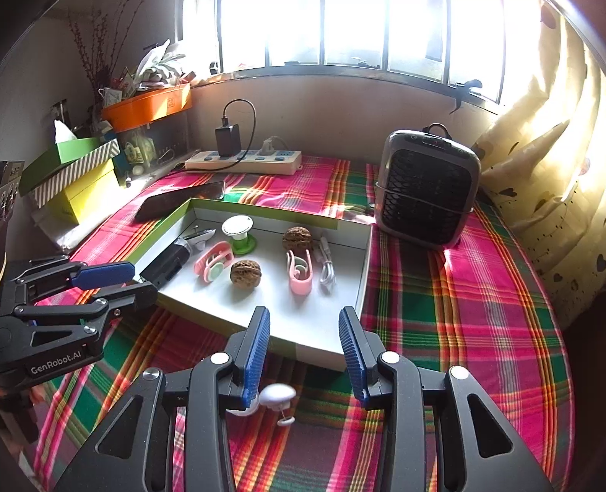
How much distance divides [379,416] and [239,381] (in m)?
0.13

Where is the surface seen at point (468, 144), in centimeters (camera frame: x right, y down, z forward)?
(36.9, -23.0, 39.7)

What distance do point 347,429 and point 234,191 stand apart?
1.216ft

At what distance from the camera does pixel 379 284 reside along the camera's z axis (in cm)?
23.1

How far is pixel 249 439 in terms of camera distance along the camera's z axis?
0.12 metres

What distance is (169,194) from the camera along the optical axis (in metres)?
0.37

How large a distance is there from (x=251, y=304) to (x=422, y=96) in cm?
51.2

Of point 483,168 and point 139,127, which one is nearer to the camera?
point 483,168

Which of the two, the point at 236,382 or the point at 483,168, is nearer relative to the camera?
the point at 236,382

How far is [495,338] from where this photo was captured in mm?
167

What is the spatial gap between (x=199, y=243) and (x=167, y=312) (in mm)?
92

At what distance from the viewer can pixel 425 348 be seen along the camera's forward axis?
0.565 ft

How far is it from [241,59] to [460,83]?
1.783 feet

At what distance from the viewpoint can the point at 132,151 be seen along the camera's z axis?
0.49m

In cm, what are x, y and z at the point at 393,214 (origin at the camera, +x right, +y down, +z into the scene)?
(10.8, -3.8, 26.3)

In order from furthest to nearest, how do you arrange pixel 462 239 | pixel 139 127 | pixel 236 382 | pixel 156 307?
pixel 139 127
pixel 462 239
pixel 156 307
pixel 236 382

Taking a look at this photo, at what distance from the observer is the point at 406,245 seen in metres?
0.28

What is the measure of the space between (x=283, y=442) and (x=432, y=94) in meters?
0.60

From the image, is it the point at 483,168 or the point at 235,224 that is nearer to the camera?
the point at 235,224

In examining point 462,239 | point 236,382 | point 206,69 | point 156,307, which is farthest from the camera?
point 206,69

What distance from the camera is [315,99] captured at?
470mm

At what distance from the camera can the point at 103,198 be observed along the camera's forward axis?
0.39m

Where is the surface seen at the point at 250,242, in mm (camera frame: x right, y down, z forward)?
(-61, -4, 269)
